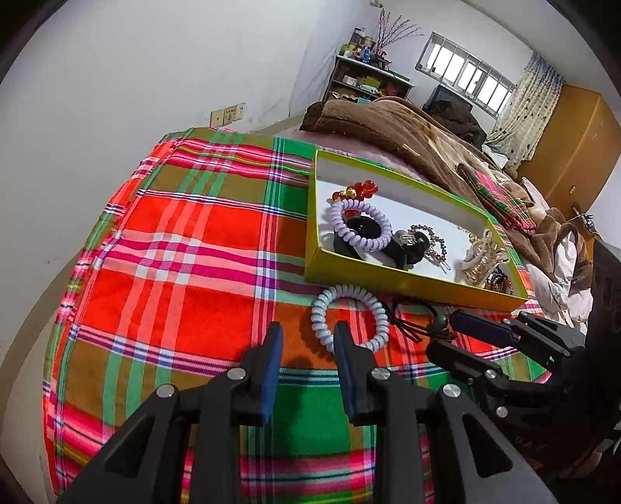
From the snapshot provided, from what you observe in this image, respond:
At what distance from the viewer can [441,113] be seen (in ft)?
5.241

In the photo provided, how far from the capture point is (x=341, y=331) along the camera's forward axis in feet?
0.361

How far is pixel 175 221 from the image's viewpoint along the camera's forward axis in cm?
16.4

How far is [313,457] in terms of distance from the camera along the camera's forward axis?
98mm

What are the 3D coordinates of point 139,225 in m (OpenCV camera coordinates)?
(-0.130, -0.032, 0.152)

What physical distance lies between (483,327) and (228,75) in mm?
1147

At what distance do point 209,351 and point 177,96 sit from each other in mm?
897

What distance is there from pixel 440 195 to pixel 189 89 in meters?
0.894

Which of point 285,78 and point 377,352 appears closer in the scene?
point 377,352

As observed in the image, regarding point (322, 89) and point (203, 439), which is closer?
point (203, 439)

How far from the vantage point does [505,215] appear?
1.648 ft

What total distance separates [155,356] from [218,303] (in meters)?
0.051

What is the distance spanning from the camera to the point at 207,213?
17.8 cm

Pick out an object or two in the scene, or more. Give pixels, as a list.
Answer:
- pale blue coil hair tie [347,316]

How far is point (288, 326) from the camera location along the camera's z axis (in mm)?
142

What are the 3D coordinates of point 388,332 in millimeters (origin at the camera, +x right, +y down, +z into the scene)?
(58, 47, 158)

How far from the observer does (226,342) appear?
0.409 feet

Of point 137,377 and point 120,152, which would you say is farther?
point 120,152
